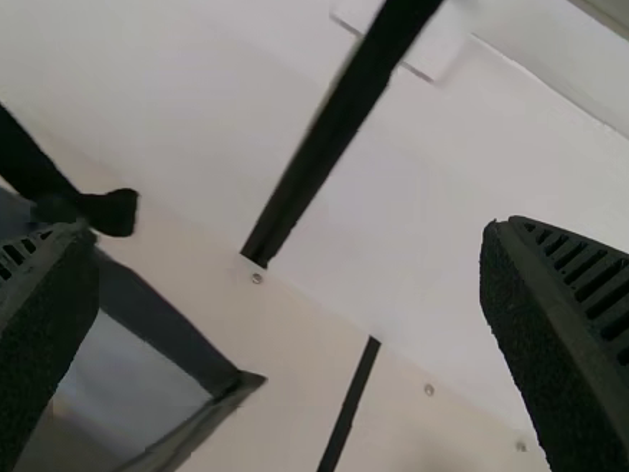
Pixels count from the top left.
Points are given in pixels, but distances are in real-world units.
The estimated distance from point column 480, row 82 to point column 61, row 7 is 41.8 cm.
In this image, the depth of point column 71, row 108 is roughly 65.4 cm.
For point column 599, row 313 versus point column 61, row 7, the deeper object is point column 61, row 7.
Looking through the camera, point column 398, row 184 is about 54.5 cm away.
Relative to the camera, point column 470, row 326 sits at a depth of 64.6 cm.
